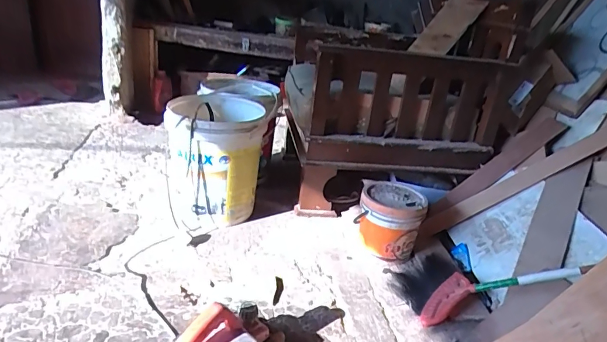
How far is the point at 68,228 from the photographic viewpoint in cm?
129.1

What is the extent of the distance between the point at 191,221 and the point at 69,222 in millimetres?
366

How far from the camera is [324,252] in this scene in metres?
1.35

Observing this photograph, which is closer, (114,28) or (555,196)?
(555,196)

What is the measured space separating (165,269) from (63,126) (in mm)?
1185

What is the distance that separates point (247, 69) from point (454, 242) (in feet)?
5.72

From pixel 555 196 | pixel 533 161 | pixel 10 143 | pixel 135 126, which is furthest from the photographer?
pixel 135 126

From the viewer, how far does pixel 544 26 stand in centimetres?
189.0

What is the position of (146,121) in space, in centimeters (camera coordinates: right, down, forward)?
(-77.0, -24.2, 212.2)

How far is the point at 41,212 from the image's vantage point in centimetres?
133.3

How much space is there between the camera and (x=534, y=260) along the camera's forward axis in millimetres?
1168

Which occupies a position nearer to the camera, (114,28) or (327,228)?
(327,228)

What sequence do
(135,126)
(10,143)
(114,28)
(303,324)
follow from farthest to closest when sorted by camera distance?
1. (135,126)
2. (114,28)
3. (10,143)
4. (303,324)

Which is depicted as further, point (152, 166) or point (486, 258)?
point (152, 166)

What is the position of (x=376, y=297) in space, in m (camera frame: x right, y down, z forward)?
(0.200, 0.347, 1.187)

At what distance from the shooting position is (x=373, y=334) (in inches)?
41.87

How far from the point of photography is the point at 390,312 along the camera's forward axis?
113.8 centimetres

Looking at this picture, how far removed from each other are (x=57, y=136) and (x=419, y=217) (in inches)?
61.78

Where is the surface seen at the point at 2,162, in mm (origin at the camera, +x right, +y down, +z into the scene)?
(-1130, -32, 1624)

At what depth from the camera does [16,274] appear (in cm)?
108.4

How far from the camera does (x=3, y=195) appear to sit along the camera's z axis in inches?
56.25

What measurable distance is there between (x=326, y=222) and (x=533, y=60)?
93.2cm

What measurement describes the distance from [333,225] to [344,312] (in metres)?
0.41
